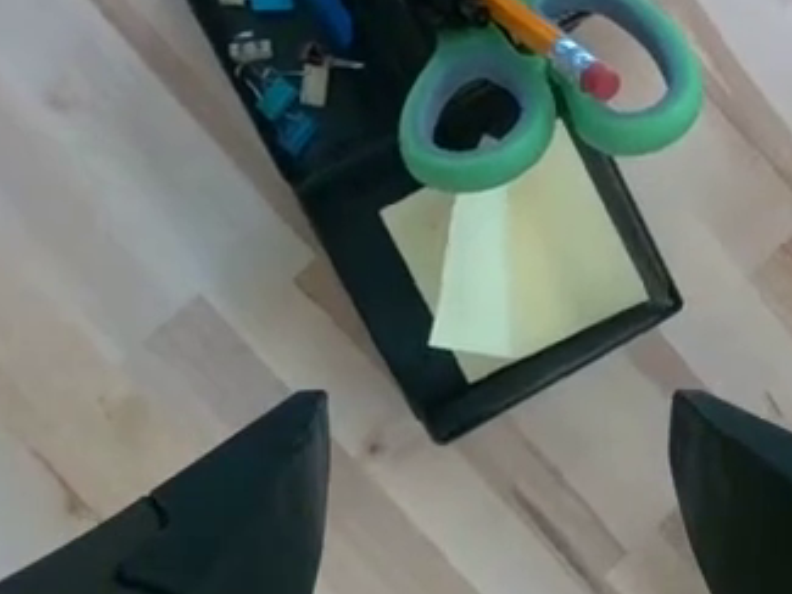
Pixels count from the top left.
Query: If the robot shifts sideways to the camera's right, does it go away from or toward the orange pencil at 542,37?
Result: toward
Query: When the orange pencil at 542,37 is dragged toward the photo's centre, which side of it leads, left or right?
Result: left
